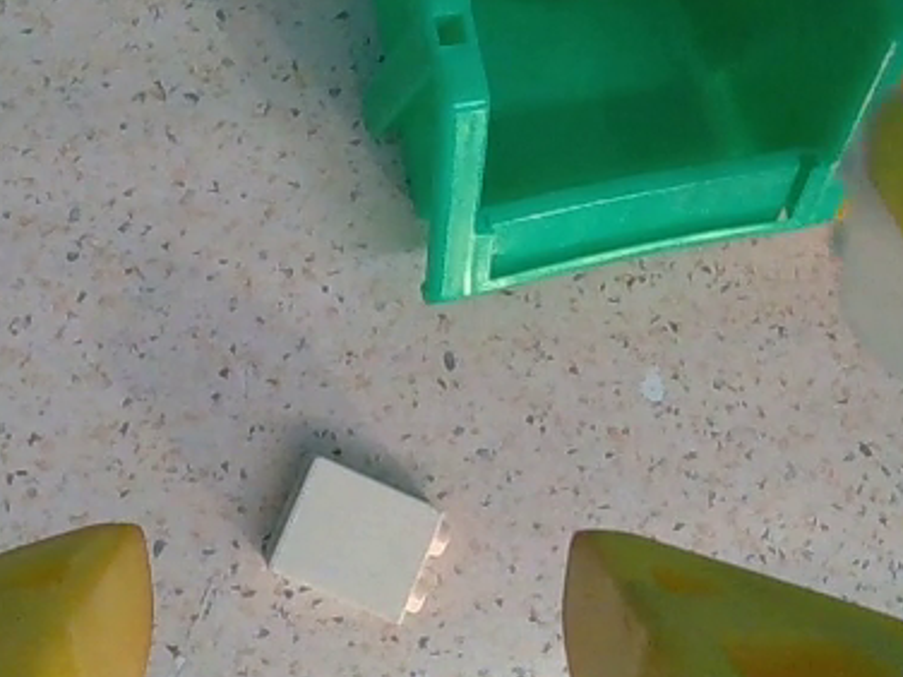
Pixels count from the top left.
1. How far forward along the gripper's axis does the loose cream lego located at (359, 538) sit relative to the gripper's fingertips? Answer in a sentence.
The axial distance from the jaws to the loose cream lego located at (359, 538) is 0.114 meters.
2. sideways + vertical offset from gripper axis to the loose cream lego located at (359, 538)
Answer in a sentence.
To center the loose cream lego located at (359, 538) on the tool axis, the gripper moves 0.001 meters to the right and 0.108 meters down.
